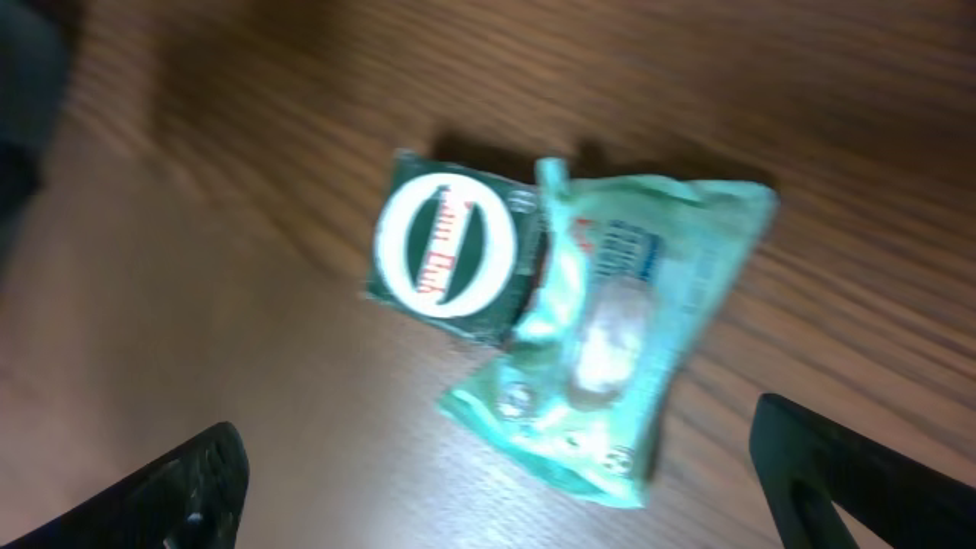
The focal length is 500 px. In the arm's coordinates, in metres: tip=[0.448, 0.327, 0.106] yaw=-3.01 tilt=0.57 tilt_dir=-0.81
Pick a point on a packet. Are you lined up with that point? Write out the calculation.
Packet: pixel (459, 227)
Where the gripper would land: (561, 384)
Error right in the picture ≈ -0.042 m
Error up in the picture ≈ 0.054 m
Picture right, in the arm's axes = (cos(yaw), sin(yaw)) = (cos(-3.01), sin(-3.01)) = (-0.991, -0.131)
Picture up, in the arm's axes = (-sin(yaw), cos(yaw)) = (0.131, -0.991)
Move = error right × picture right + error up × picture up = -0.042 × (-0.991, -0.131) + 0.054 × (0.131, -0.991) = (0.049, -0.048) m
New position = tip + move = (0.448, 0.327) + (0.049, -0.048) = (0.497, 0.279) m
Distance to move = √(0.049² + (-0.048)²) = 0.069 m
Lined up (within 0.02 m)? 0.069 ≥ 0.02, so no
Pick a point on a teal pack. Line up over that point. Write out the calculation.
Teal pack: pixel (651, 235)
Where the gripper would land: (561, 384)
Error right in the picture ≈ 0.028 m
Error up in the picture ≈ 0.049 m
Picture right, in the arm's axes = (cos(yaw), sin(yaw)) = (cos(-3.01), sin(-3.01)) = (-0.991, -0.131)
Picture up, in the arm's axes = (-sin(yaw), cos(yaw)) = (0.131, -0.991)
Move = error right × picture right + error up × picture up = 0.028 × (-0.991, -0.131) + 0.049 × (0.131, -0.991) = (-0.021, -0.052) m
New position = tip + move = (0.448, 0.327) + (-0.021, -0.052) = (0.427, 0.275) m
Distance to move = √((-0.021)² + (-0.052)²) = 0.056 m
Lined up to begin with (within 0.02 m)? 0.056 ≥ 0.02, so no
